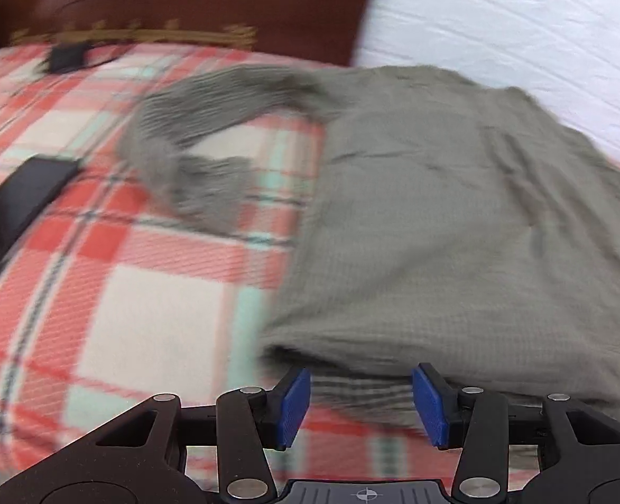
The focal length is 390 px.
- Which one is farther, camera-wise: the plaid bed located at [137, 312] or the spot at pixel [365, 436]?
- the plaid bed located at [137, 312]
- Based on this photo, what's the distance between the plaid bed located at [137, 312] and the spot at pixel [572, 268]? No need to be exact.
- 35 cm
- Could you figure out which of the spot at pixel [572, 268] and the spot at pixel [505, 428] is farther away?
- the spot at pixel [572, 268]
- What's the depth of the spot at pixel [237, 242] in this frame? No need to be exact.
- 26 cm
